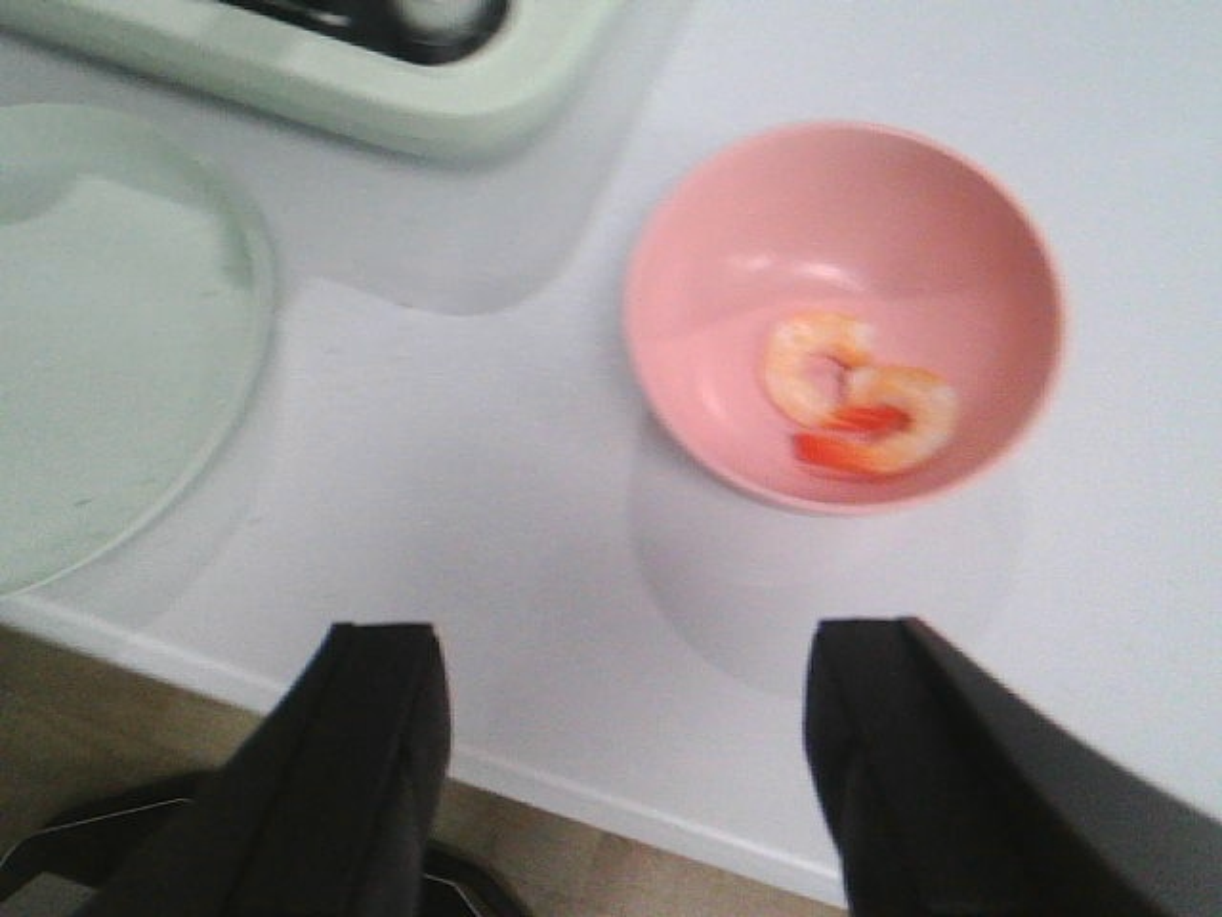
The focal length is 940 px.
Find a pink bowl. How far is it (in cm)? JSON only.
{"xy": [863, 220], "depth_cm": 33.1}
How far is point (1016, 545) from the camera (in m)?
0.33
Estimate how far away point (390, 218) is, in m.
0.36
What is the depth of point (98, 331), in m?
0.34
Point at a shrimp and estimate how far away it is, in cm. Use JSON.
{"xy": [812, 335], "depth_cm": 33.7}
